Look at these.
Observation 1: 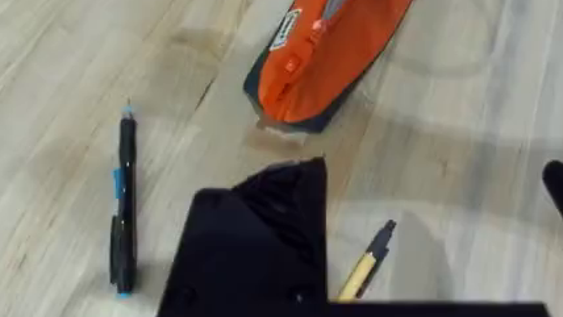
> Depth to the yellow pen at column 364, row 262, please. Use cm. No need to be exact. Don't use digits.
thirty-six centimetres
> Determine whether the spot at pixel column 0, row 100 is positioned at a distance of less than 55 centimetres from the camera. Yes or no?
yes
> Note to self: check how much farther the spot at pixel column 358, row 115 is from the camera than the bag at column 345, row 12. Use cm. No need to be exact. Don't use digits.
seven centimetres
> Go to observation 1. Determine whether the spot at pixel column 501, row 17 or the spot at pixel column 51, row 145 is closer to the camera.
the spot at pixel column 51, row 145
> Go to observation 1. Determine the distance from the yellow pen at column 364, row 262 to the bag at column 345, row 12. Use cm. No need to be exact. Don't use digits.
nineteen centimetres
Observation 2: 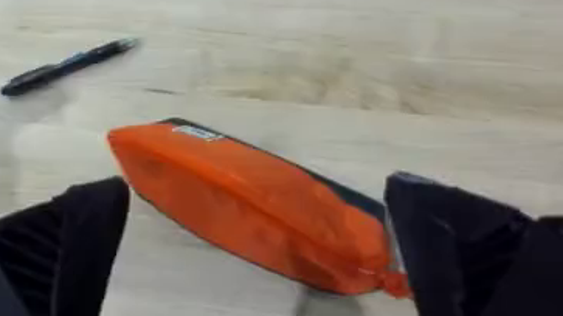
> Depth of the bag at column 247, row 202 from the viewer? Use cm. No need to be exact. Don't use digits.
thirty-eight centimetres
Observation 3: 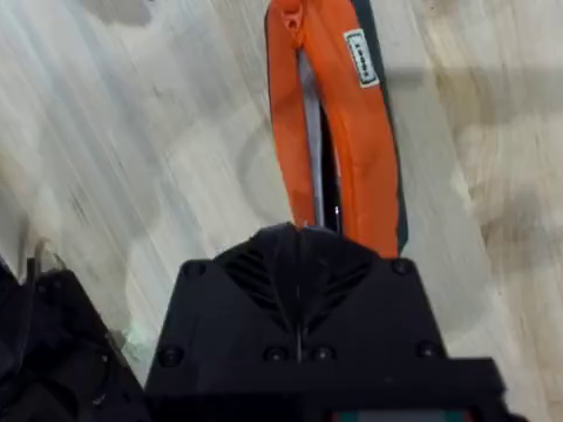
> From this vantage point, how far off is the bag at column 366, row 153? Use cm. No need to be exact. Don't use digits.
twenty-five centimetres
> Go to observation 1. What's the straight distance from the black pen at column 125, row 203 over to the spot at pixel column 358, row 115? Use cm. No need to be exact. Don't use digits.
twenty centimetres
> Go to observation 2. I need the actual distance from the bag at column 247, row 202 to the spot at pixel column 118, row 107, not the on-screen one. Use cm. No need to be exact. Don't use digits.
twenty-one centimetres
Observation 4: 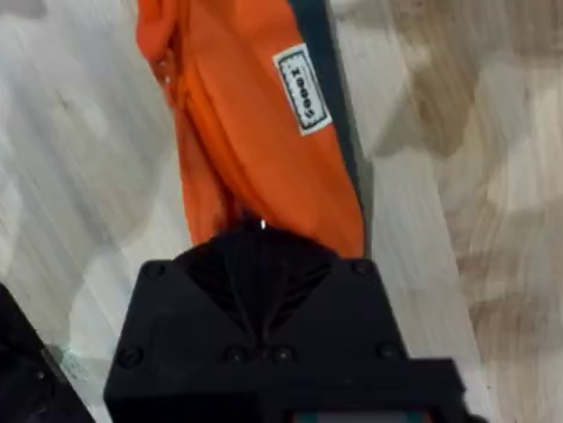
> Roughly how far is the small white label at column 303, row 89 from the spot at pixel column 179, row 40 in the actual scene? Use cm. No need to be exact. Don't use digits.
seven centimetres
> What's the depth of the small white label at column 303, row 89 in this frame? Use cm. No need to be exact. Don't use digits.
twenty centimetres
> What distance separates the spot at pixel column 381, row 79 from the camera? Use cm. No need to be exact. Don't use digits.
twenty-two centimetres
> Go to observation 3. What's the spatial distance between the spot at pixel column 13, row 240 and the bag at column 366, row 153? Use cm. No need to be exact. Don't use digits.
thirty-eight centimetres
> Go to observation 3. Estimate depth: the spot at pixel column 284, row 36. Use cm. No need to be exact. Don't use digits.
twenty-six centimetres
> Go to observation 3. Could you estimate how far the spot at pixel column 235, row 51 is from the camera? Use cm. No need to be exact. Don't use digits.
thirty-four centimetres
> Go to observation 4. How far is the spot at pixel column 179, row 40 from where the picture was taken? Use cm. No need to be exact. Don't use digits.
fifteen centimetres
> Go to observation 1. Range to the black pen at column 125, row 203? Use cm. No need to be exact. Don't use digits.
thirty-six centimetres
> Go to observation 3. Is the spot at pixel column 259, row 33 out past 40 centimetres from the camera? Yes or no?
no
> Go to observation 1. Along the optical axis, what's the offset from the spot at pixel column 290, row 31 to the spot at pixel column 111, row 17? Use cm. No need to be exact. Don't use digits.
six centimetres
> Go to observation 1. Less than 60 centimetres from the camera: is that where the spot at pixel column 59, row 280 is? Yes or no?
yes
